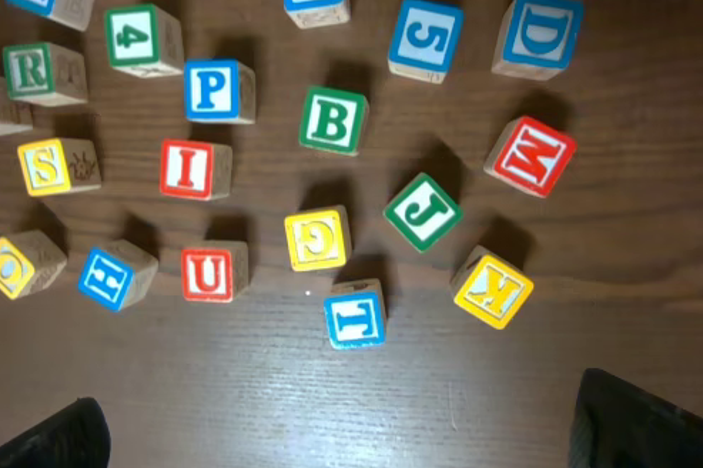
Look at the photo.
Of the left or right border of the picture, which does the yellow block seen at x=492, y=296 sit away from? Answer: left
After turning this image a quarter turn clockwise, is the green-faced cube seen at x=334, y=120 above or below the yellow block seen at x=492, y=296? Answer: above
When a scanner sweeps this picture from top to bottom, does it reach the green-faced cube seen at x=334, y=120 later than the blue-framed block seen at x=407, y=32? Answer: yes
